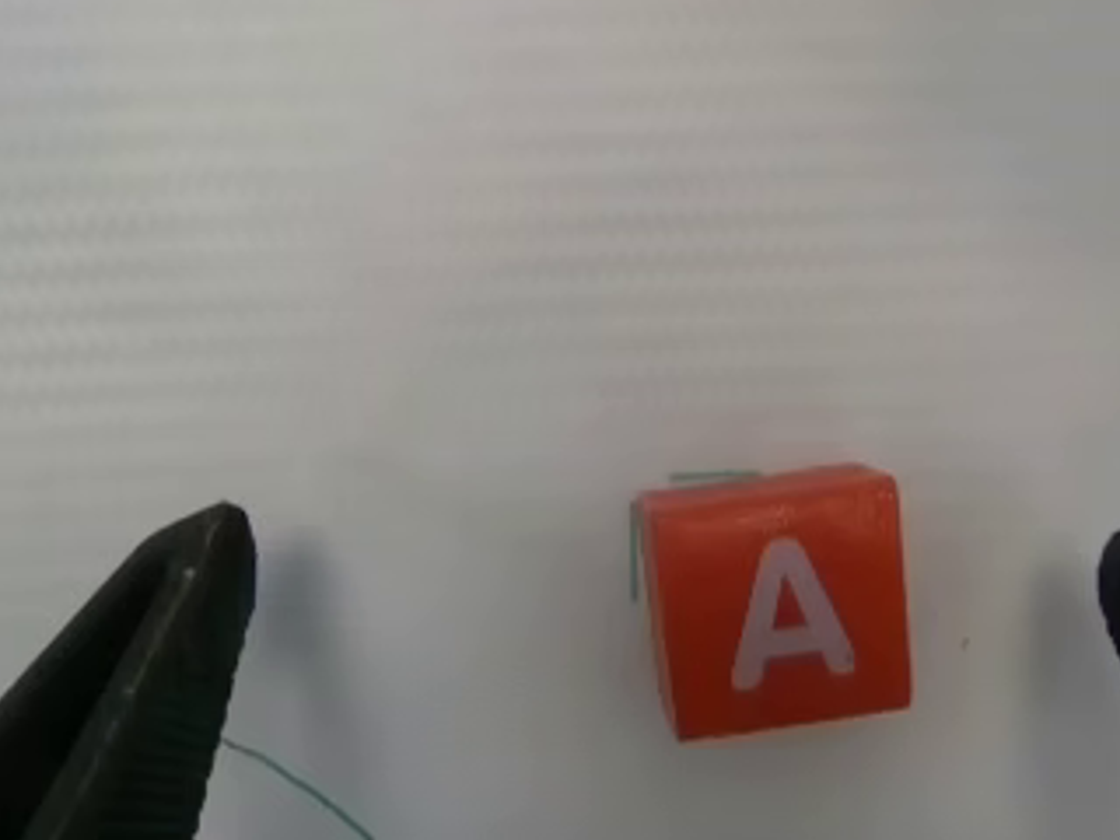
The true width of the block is 3.1 centimeters.
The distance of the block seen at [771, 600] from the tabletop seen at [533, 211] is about 5.5 centimeters.
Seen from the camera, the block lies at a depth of 13.5 centimeters.
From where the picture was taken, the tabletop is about 13.8 centimeters away.
